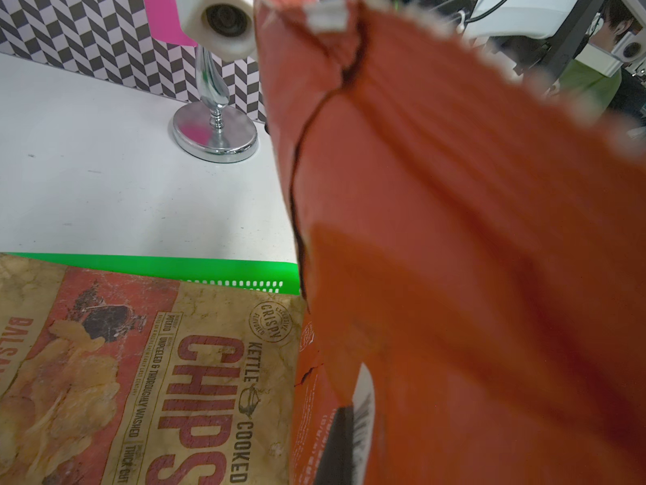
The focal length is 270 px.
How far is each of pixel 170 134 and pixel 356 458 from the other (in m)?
0.561

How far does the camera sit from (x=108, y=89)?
516mm

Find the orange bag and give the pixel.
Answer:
[475,251]

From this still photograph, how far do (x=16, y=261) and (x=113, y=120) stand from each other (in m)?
0.341

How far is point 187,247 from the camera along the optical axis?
1.250 feet

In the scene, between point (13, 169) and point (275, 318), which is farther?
point (13, 169)

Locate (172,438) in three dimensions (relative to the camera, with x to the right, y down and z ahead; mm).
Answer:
(-109, 134, 196)

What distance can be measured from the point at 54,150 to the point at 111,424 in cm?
41.5

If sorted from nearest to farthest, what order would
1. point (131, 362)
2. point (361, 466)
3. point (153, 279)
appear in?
point (361, 466) < point (131, 362) < point (153, 279)

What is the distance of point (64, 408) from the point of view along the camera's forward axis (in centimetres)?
19.3

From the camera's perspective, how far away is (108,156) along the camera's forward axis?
435mm

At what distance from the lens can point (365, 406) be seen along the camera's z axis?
76 mm

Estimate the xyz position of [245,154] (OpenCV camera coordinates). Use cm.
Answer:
(-13.8, -14.7, 50.2)

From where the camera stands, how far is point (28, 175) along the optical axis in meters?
0.387

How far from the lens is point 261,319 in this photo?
258 millimetres

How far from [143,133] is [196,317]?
0.385 m

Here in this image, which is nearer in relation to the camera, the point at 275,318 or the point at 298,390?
the point at 298,390

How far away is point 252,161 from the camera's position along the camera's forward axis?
0.509 m
